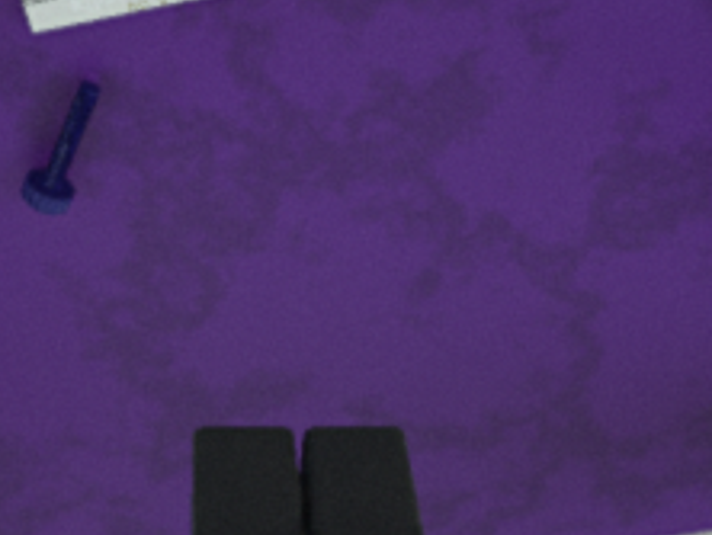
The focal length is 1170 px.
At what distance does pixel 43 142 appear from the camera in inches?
16.68

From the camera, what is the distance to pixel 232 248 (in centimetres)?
46.3

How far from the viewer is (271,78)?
42.0 centimetres

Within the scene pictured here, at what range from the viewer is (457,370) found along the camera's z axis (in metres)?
0.517

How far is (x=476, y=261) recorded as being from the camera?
0.481m

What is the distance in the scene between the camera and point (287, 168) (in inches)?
17.46

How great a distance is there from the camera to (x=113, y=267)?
462 mm

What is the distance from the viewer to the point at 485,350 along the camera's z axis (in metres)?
0.512

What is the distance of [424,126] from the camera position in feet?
1.444
